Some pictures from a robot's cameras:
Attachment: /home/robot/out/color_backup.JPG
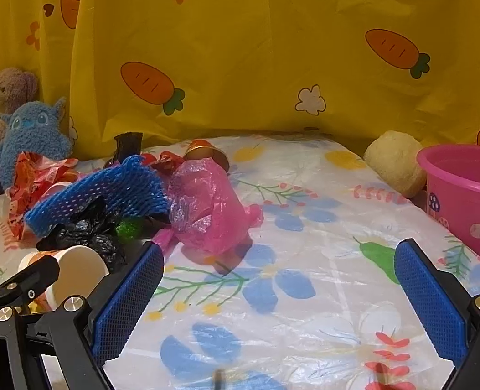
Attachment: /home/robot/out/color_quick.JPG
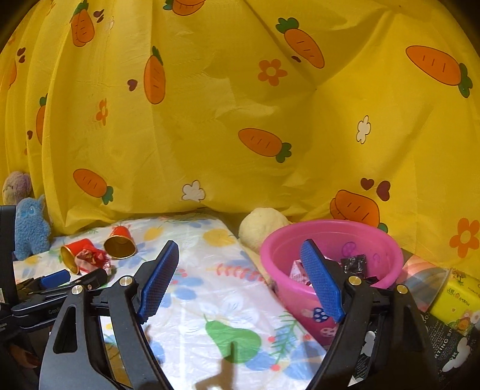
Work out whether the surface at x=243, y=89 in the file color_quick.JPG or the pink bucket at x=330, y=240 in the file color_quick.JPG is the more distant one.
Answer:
The surface at x=243, y=89 in the file color_quick.JPG, by depth.
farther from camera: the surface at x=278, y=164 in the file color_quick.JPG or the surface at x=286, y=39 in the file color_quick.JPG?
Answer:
The more distant is the surface at x=278, y=164 in the file color_quick.JPG.
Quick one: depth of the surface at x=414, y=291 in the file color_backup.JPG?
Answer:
The surface at x=414, y=291 in the file color_backup.JPG sits about 3.3 inches away.
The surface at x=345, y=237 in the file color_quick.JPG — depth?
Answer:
I'd estimate 13.4 inches.
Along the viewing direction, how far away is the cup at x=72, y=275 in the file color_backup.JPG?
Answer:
Approximately 7.7 inches.
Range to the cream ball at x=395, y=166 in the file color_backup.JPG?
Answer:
Its depth is about 18.2 inches.
